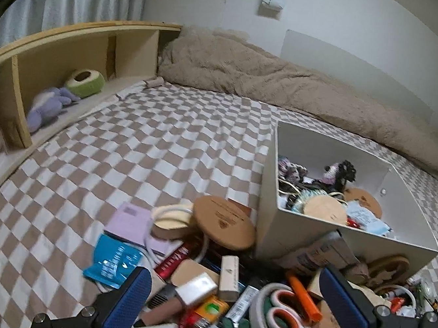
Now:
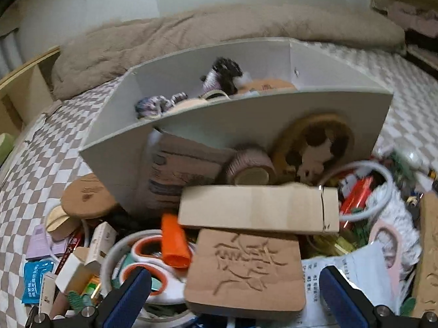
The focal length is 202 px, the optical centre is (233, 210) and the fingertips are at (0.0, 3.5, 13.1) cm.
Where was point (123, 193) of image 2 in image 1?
[274, 247]
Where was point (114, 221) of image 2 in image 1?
[240, 258]
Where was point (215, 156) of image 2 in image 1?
[349, 259]
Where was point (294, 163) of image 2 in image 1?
[372, 275]
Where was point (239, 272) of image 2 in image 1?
out of view
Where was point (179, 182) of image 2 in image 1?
[319, 263]
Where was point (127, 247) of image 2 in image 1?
[268, 292]
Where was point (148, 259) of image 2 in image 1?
[285, 307]
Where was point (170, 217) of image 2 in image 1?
[298, 281]
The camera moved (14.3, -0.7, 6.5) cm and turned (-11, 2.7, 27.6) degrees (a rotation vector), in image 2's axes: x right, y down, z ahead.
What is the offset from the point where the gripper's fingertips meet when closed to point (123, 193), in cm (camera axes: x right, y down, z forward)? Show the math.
In image 1: (274, 247)
Lens distortion: too large to triangulate
Estimated depth ≈ 16.9 cm
Right of the camera ≈ -10.3 cm
Down from the camera ≈ -1.6 cm
Offset = (right, down, depth) − fingertips = (-10.3, -1.6, 16.9) − (0.0, 3.5, 13.1) = (-10.3, -5.1, 3.8) cm
Between the fingers? no
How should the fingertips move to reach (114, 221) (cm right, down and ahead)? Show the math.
In image 1: (240, 258)
Lens distortion: too large to triangulate
Estimated depth ≈ 19.3 cm
Right of the camera ≈ -13.0 cm
Down from the camera ≈ 1.2 cm
Offset = (right, down, depth) − fingertips = (-13.0, 1.2, 19.3) − (0.0, 3.5, 13.1) = (-13.0, -2.3, 6.2) cm
Between the fingers? no
